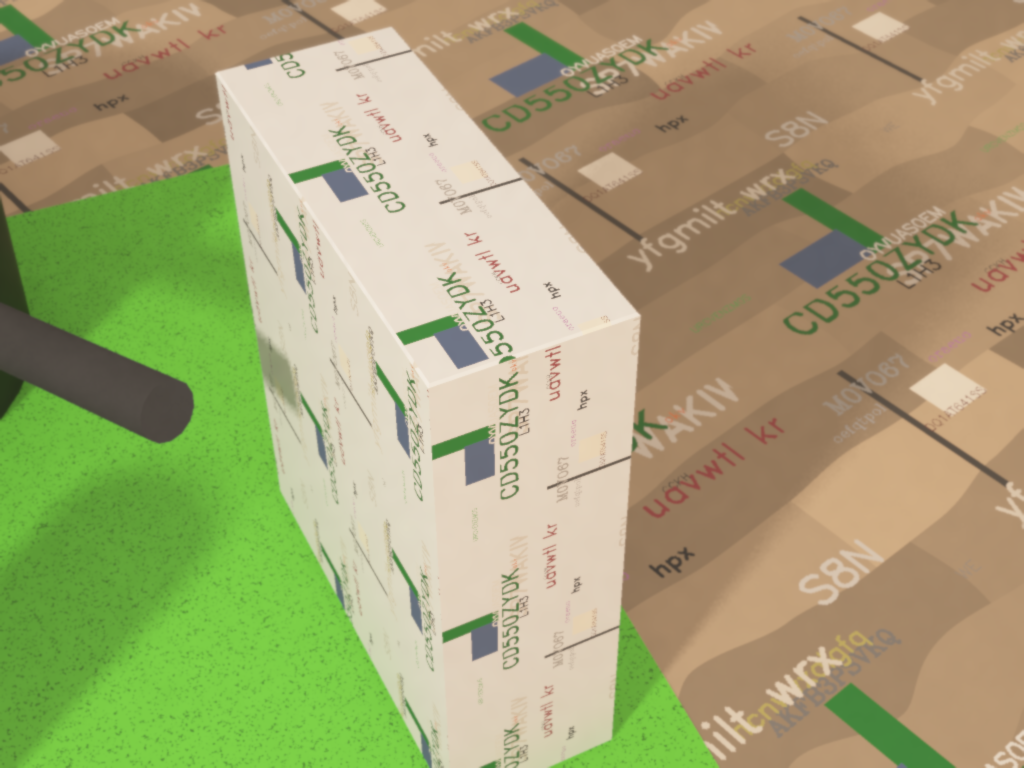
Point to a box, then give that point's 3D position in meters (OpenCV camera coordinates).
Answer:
[438,397], at (-0.019, 0.004, 0.415)

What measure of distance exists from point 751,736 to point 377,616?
144 millimetres

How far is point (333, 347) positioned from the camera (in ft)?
1.615

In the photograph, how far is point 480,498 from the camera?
449mm

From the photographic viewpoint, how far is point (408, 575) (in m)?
0.498

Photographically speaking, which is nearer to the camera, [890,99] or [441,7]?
[890,99]

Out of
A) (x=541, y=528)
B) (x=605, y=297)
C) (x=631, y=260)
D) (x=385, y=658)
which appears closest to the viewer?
(x=605, y=297)

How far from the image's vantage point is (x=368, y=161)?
483mm

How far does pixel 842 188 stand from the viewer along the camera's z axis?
0.817 meters

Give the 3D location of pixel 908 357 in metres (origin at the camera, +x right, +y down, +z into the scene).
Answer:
(0.182, -0.012, 0.722)

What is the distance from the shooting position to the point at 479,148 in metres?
0.488

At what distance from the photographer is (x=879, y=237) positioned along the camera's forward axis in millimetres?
787

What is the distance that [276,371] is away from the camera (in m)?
0.588

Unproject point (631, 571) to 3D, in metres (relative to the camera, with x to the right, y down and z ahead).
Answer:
(0.048, 0.075, 0.630)

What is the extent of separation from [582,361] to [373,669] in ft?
0.696

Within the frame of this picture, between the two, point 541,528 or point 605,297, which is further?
point 541,528

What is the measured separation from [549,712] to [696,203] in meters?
0.348

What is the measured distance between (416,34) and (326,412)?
0.453 m
